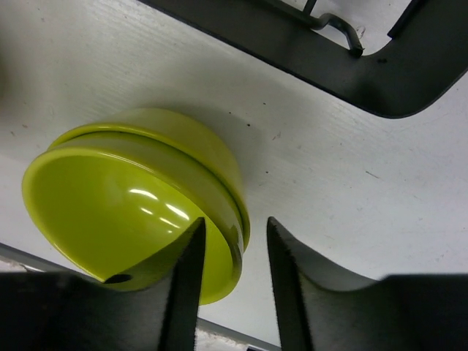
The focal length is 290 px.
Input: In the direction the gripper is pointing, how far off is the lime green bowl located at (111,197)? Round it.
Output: approximately 2 centimetres
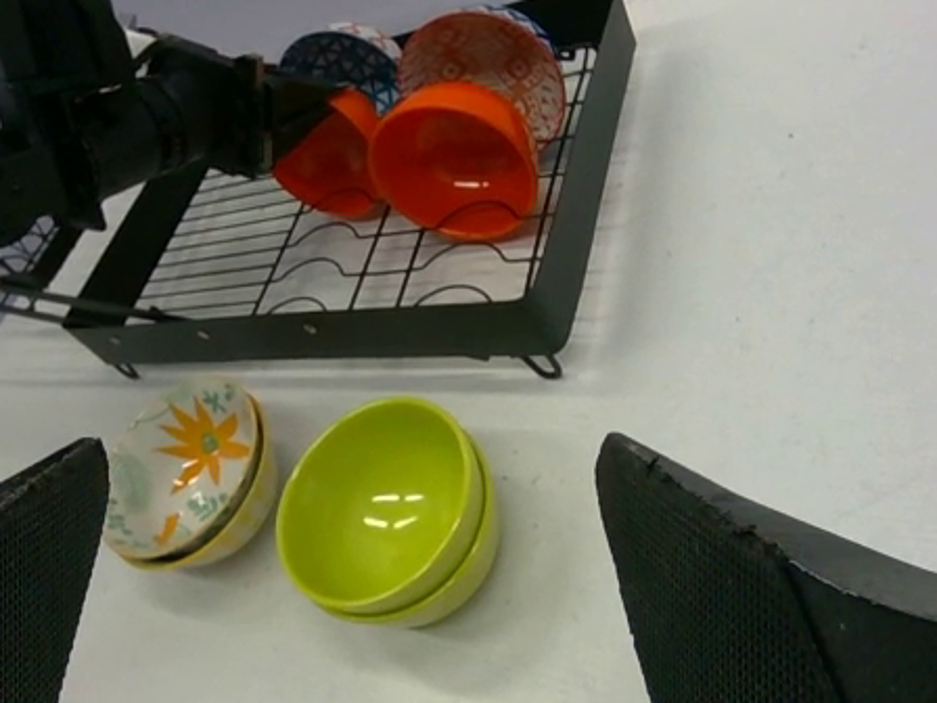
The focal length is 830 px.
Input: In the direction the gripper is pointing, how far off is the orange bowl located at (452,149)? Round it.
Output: approximately 34 centimetres
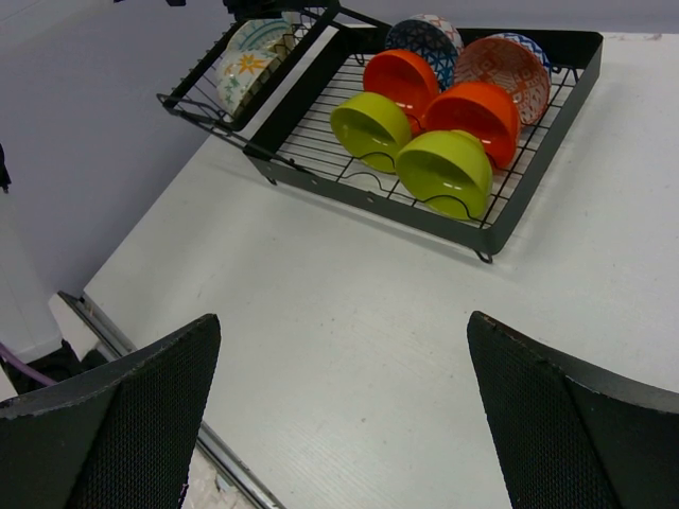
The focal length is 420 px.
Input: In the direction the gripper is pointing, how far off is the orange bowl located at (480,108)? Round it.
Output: approximately 31 centimetres
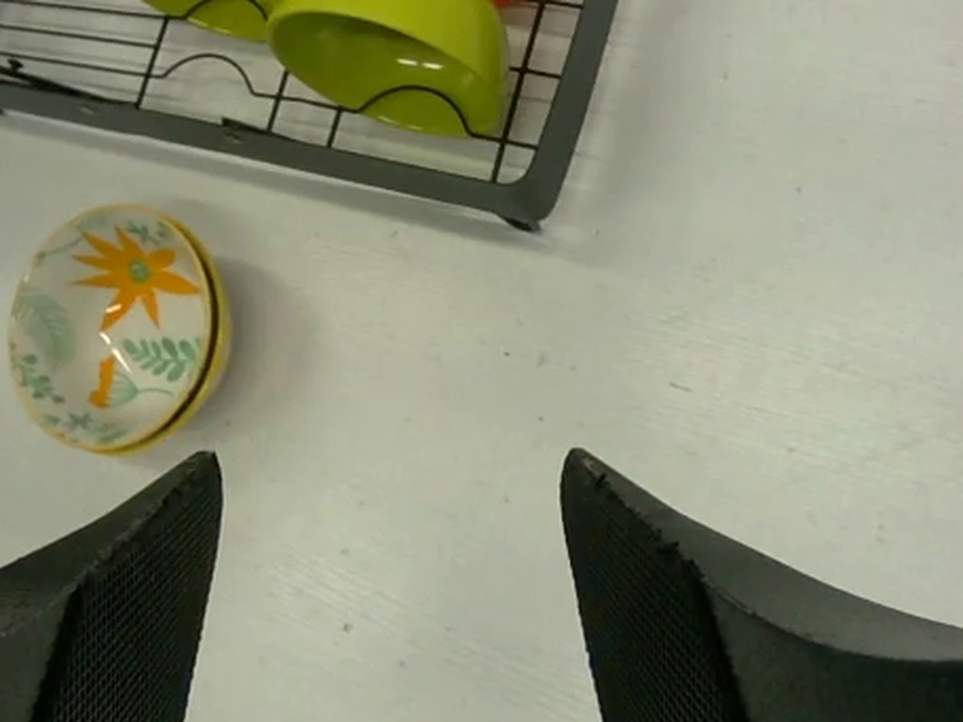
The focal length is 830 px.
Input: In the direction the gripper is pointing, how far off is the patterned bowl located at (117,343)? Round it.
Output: approximately 21 centimetres
